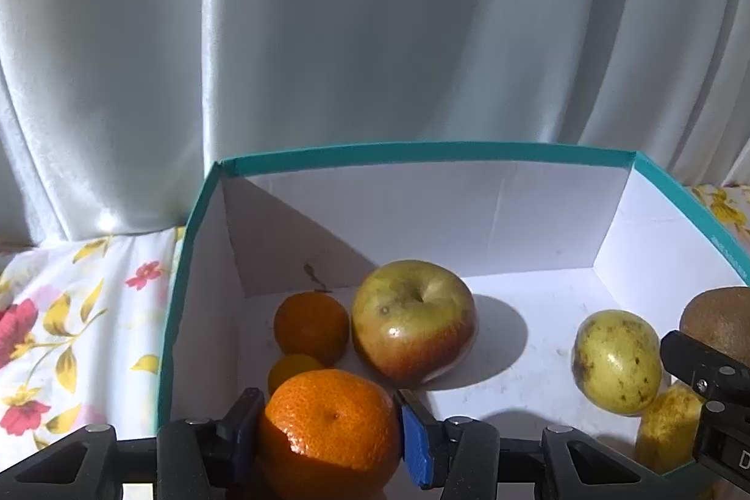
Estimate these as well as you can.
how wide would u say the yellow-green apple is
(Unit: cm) 6.6
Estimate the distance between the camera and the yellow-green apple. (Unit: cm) 22.3
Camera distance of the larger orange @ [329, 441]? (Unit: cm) 11.5
